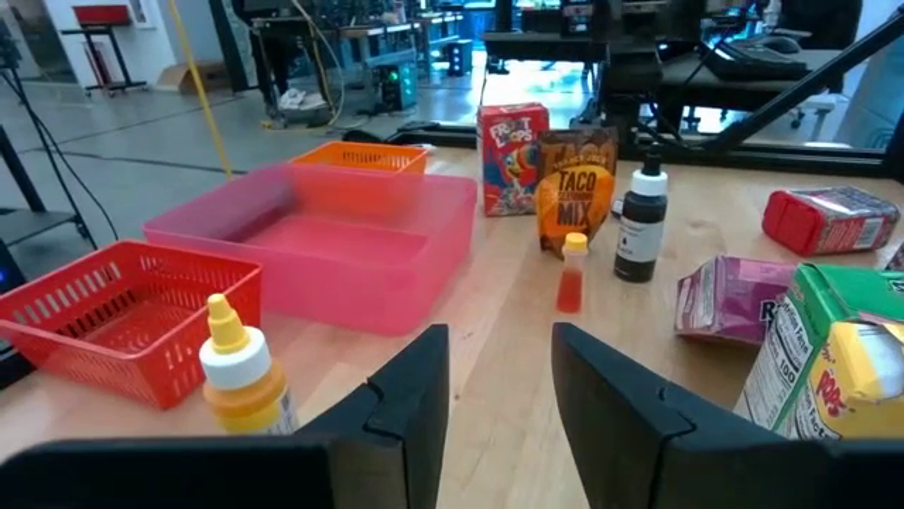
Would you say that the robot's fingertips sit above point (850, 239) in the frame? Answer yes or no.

no

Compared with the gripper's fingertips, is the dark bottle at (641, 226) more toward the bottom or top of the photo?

top

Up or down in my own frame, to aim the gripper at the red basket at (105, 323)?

down

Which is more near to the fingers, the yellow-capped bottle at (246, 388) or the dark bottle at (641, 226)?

yellow-capped bottle

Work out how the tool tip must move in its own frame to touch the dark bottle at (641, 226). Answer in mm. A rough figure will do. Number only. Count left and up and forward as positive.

[-144, -49, 270]

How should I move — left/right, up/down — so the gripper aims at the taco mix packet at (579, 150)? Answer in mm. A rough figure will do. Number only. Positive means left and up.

[-99, 7]

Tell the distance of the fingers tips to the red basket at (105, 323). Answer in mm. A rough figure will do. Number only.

390

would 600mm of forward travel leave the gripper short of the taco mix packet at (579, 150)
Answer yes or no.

no

